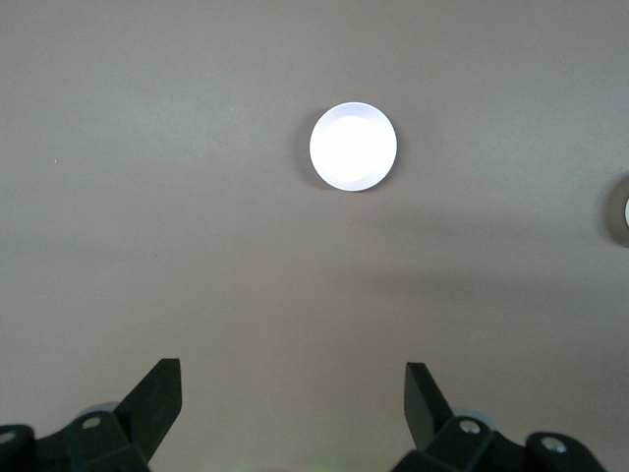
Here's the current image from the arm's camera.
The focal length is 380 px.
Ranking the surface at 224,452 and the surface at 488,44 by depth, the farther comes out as the surface at 224,452.
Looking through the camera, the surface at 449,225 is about 58 cm away.
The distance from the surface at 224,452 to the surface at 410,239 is 49 cm.
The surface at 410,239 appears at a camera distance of 59 cm.
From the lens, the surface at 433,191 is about 58 cm away.
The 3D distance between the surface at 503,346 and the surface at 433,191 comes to 28 cm.
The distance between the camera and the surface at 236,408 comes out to 65 cm.
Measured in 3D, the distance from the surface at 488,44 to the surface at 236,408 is 69 cm.
